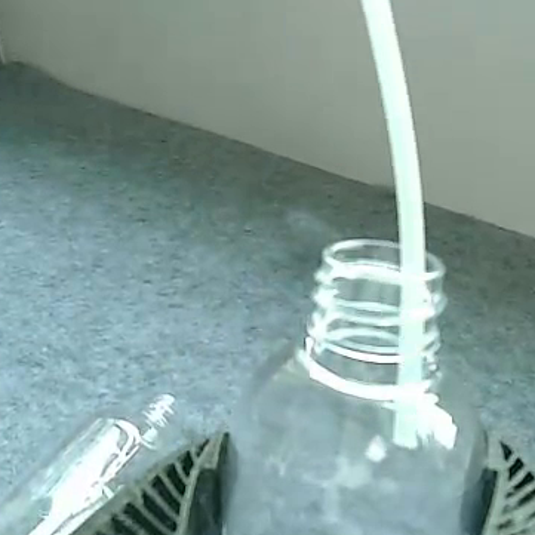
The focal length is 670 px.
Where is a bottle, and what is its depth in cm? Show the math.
Position in the image: (347, 526)
Endpoints: (232, 452), (483, 473)
Size in pixels = √((483 − 232)² + (473 − 452)²) = 252 px
True size ≈ 4.2 cm
Depth = focal length × true size ÷ size in pixels = 670 × 4.2 ÷ 252 = 11.2 cm
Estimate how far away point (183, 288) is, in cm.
37.2
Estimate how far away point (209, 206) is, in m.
0.459
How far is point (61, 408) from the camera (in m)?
0.288
